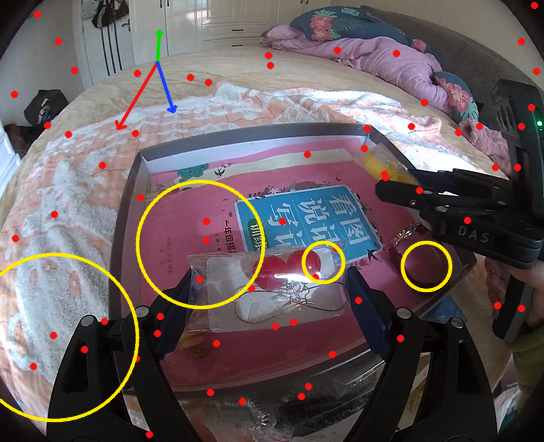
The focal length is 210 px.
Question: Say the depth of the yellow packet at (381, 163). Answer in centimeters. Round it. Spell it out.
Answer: Seventeen centimetres.

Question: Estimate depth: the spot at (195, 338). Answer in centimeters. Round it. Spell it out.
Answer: Twelve centimetres.

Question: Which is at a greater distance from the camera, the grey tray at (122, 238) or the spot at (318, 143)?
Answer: The spot at (318, 143).

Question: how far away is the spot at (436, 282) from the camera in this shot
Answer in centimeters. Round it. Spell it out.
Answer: Fourteen centimetres.

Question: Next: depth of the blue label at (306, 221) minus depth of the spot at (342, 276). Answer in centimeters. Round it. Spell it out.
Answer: Eight centimetres.

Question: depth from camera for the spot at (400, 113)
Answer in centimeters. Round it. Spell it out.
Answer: Forty-one centimetres.

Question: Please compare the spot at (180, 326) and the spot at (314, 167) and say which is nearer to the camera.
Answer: The spot at (180, 326).

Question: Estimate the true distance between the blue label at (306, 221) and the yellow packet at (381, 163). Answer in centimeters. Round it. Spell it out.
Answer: Nine centimetres.

